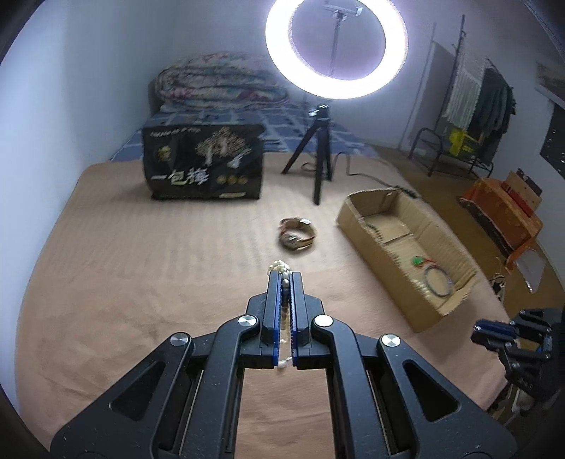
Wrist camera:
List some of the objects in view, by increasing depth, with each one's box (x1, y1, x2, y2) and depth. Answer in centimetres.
- black printed bag: [143, 125, 264, 199]; 35.9 cm
- brown wristwatch: [279, 217, 316, 250]; 37.3 cm
- cardboard box: [337, 189, 477, 332]; 40.5 cm
- floral folded quilt: [155, 52, 288, 111]; 87.9 cm

